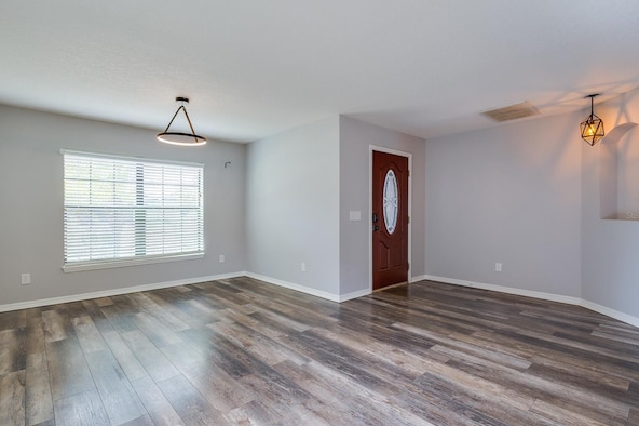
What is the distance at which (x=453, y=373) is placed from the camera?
2443mm

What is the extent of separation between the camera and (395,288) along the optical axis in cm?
517

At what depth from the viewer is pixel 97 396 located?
7.08ft

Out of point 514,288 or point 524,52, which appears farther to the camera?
point 514,288

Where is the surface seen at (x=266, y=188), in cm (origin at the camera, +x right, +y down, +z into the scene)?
(-94, -43, 575)

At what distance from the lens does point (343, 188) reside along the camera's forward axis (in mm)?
4495

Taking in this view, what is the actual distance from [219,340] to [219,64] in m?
2.54

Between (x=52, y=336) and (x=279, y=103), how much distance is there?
11.1 ft

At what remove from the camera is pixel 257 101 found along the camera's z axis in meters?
3.86

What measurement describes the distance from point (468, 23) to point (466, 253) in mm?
3940

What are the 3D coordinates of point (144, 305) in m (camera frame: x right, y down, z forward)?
(-2.30, 1.21, 4.26)

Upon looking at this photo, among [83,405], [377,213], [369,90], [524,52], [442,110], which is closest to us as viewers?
[83,405]

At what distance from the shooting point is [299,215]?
5.07 metres

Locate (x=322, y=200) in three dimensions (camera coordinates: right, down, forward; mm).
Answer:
(38, -177, 4681)

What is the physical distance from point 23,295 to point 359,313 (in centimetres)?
428

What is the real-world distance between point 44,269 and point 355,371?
4.32 metres

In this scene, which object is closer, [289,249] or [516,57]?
[516,57]

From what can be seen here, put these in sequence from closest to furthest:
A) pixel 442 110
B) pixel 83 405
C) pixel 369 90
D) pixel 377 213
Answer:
1. pixel 83 405
2. pixel 369 90
3. pixel 442 110
4. pixel 377 213

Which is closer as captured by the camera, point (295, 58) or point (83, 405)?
point (83, 405)

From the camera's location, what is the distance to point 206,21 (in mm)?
2249

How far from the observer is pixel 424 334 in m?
3.22

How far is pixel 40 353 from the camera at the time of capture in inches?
111

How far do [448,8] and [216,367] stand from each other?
3042 millimetres
